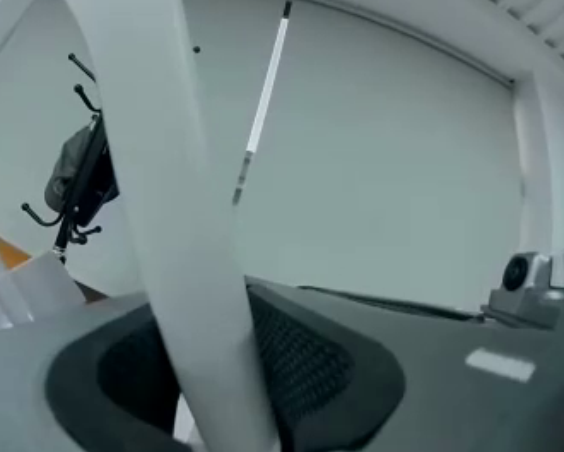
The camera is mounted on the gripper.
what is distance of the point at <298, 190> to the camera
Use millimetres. roughly 1160 millimetres
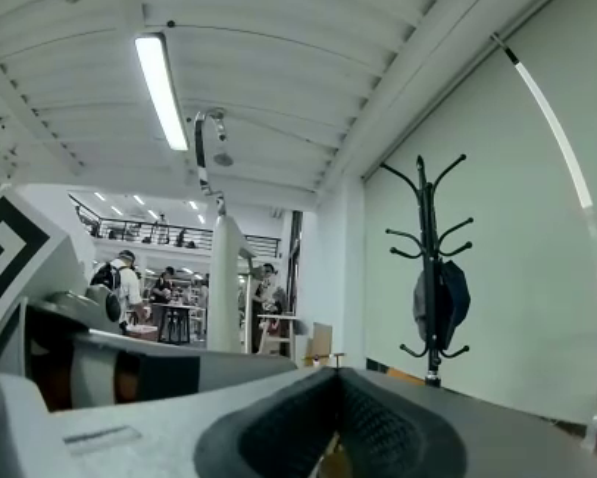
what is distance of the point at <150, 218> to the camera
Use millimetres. roughly 4365 millimetres
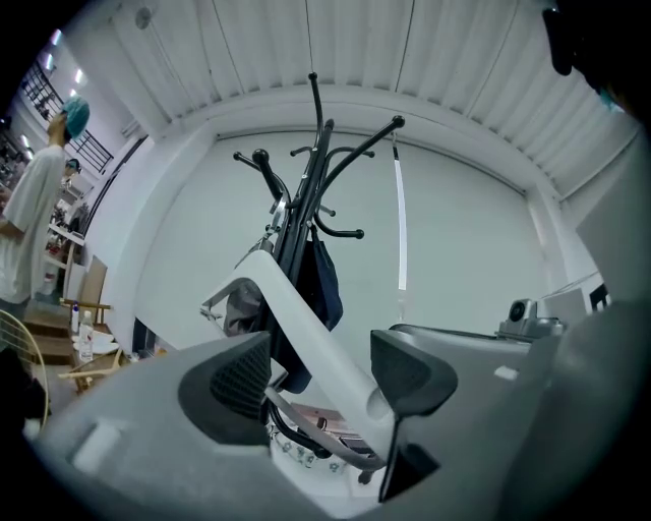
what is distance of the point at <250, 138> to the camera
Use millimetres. roughly 1152 millimetres
